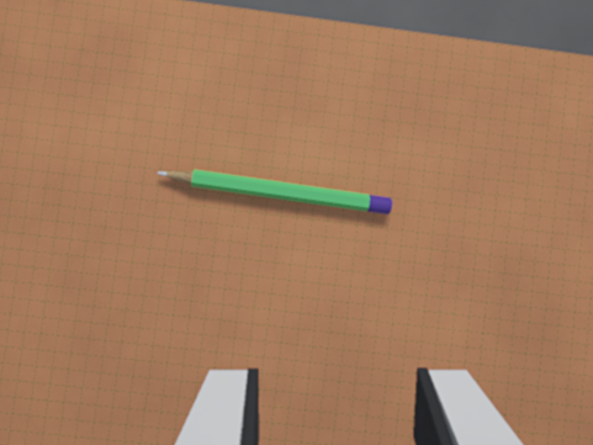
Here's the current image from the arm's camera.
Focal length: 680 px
Q1. In which lateral direction, left or right, does pixel column 122, row 220 sit relative to the gripper?
A1. left

Q2. teleop check: sideways distance from claw to the pencil?
A2. left 1.2 cm

Q3. How far does pixel column 232, row 138 sit to either side of the jaws?
A3. left 4.3 cm

Q4. How much farther forward along the gripper's pointing direction is the pencil than the fingertips?
A4. around 26.7 cm

Q5. would 20 cm of forward travel leave the gripper short of pixel column 232, row 138
Reply YES or NO.
A5. YES

Q6. How far to go forward till I'm level with pixel column 122, row 220?
A6. around 26.5 cm

